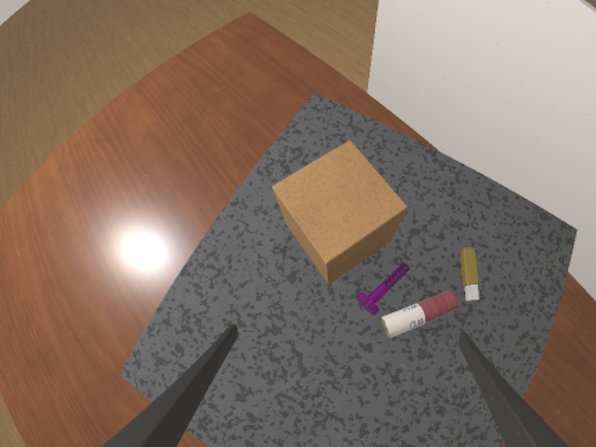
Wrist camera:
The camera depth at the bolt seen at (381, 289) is 0.292 metres.
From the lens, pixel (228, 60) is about 0.441 metres away.
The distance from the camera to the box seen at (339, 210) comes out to 0.251 metres.
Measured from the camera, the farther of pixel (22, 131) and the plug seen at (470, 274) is pixel (22, 131).
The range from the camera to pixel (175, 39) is 1.581 metres.
